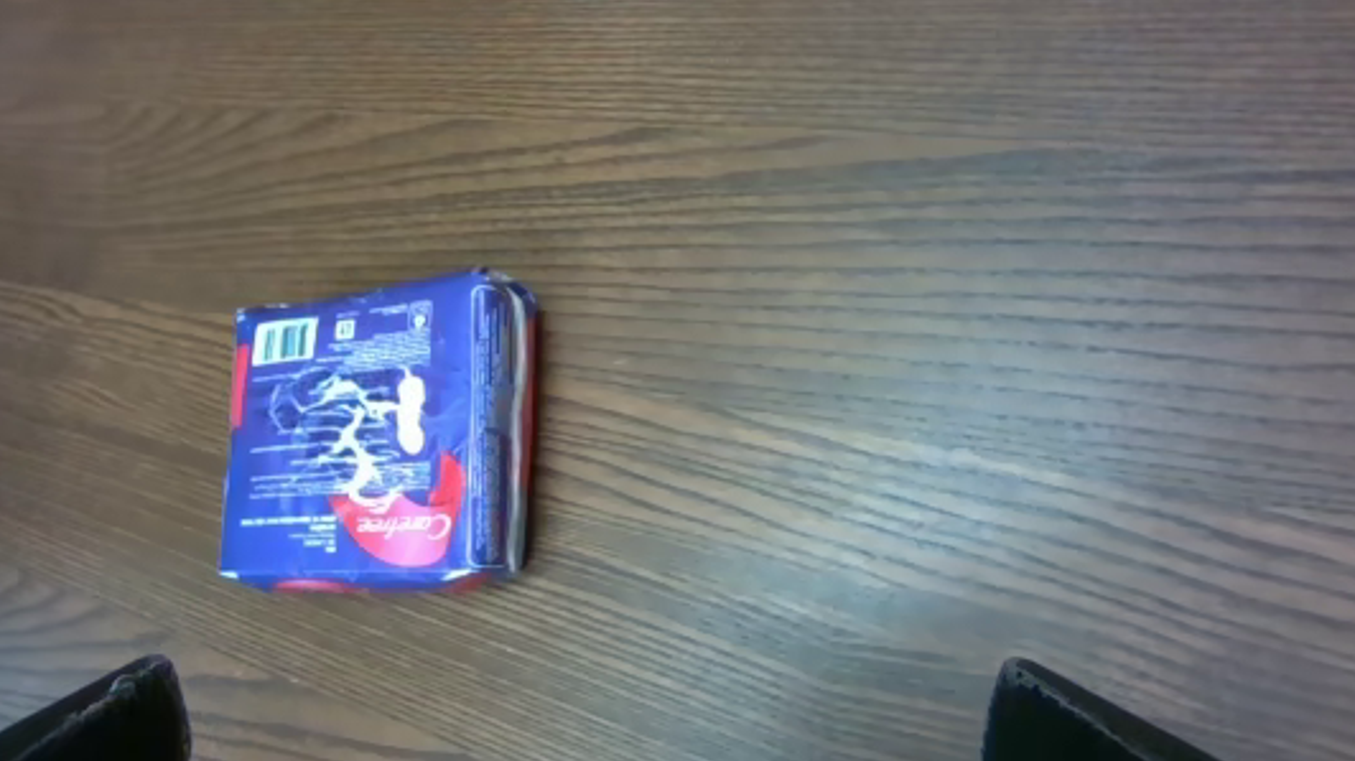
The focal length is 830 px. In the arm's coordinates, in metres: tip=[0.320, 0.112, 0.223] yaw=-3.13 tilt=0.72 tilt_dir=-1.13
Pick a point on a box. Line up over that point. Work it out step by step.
Box: at (378, 431)
Where the gripper would land: (793, 618)
Error right in the image ≈ -0.147 m
Error up in the image ≈ 0.069 m
Image right, in the arm's axes = (cos(yaw), sin(yaw)) = (cos(-3.13), sin(-3.13)) = (-1.000, -0.012)
Image up, in the arm's axes = (-sin(yaw), cos(yaw)) = (0.012, -1.000)
Move = error right × image right + error up × image up = -0.147 × (-1.000, -0.012) + 0.069 × (0.012, -1.000) = (0.148, -0.067) m
New position = tip + move = (0.320, 0.112) + (0.148, -0.067) = (0.468, 0.045) m
Distance to move = √(0.148² + (-0.067)²) = 0.162 m
Already lined up (within 0.02 m)? 0.162 ≥ 0.02, so no
